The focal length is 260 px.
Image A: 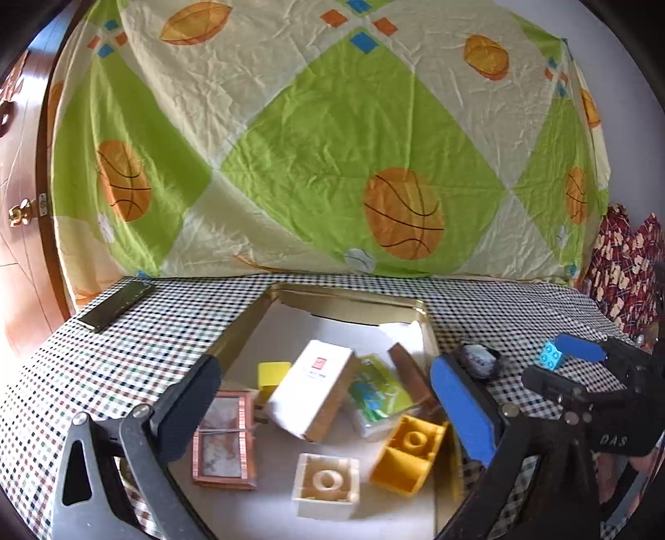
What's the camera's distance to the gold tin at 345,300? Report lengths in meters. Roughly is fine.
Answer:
0.32 m
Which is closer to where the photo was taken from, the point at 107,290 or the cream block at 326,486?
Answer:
the cream block at 326,486
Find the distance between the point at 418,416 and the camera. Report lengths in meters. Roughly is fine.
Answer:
0.17 m
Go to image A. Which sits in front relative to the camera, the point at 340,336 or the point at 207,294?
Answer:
the point at 340,336
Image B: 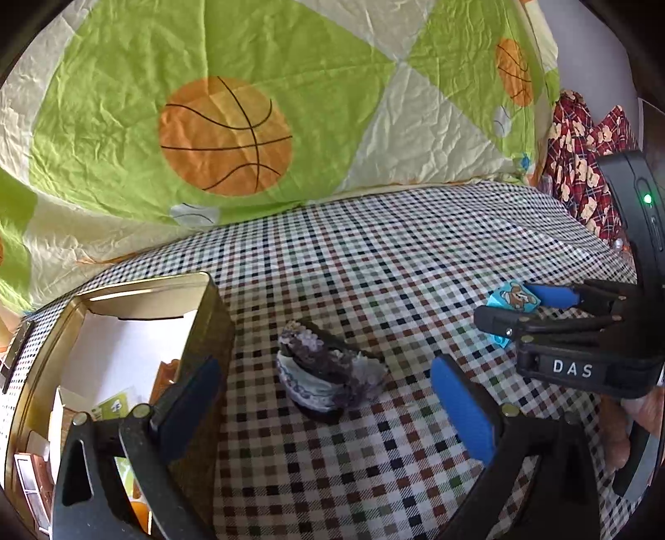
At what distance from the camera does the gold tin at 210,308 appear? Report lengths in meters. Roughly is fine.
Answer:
0.15 m
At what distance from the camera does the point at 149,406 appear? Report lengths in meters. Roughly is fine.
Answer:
0.06 m
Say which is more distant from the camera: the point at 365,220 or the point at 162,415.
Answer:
the point at 365,220
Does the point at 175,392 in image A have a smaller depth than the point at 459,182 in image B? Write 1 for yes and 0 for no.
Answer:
1
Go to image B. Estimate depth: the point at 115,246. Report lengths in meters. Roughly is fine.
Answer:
0.28 m
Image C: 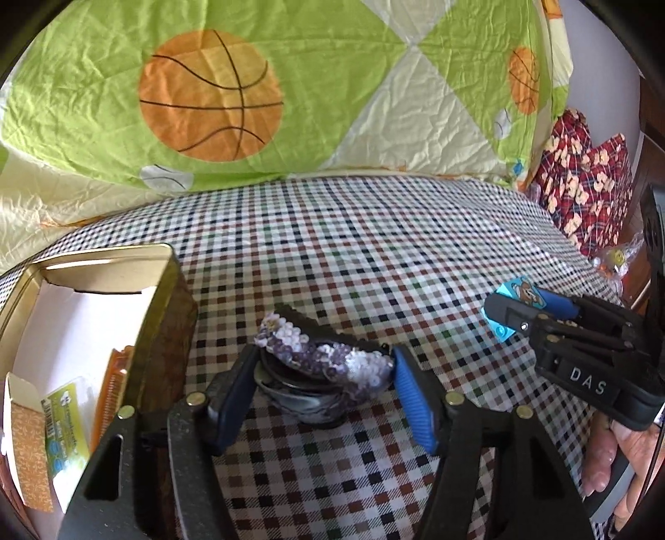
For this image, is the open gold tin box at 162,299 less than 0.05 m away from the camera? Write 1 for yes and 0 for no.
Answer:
0
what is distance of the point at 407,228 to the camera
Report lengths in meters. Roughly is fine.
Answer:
0.26 m
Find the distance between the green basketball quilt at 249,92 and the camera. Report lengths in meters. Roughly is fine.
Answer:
0.20 m
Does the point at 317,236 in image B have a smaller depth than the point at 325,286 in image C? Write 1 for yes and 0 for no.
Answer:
0
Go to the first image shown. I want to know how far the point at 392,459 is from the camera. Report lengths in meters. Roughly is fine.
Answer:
0.12 m
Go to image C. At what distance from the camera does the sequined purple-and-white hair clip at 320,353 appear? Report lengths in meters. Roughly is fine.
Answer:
0.11 m
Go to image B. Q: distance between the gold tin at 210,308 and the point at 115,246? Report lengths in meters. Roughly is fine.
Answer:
0.27 m
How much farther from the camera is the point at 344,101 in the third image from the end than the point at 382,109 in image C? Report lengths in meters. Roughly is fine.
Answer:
0.06 m
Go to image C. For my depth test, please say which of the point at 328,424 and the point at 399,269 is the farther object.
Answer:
the point at 399,269
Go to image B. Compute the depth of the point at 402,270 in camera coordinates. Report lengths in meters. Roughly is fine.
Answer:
0.23 m
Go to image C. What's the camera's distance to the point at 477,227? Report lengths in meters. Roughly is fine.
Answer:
0.28 m
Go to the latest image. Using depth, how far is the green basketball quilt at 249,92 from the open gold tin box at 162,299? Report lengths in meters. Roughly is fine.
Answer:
0.22 m
